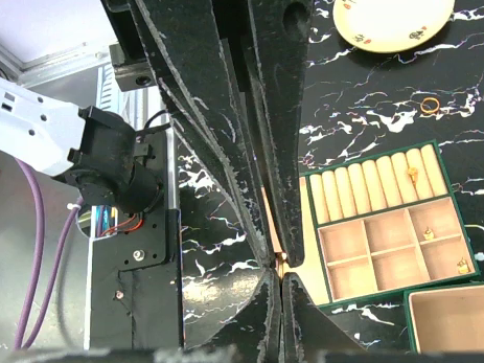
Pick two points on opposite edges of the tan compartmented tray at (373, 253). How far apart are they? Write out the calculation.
Real span ≈ 14.1 cm
Edge pixels: (327, 265), (462, 234)
Span in pixels = √((462 − 327)² + (265 − 234)²) = 139 px
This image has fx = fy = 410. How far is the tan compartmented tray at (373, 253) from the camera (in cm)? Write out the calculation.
Distance = focal length × real span ÷ span in pixels = 410 × 14.1 ÷ 139 = 41.6 cm
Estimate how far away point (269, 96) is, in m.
0.119
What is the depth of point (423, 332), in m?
0.404
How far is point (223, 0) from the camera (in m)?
0.115
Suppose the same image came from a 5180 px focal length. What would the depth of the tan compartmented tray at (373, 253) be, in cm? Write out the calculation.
Distance = focal length × real span ÷ span in pixels = 5180 × 14.1 ÷ 139 = 525.5 cm
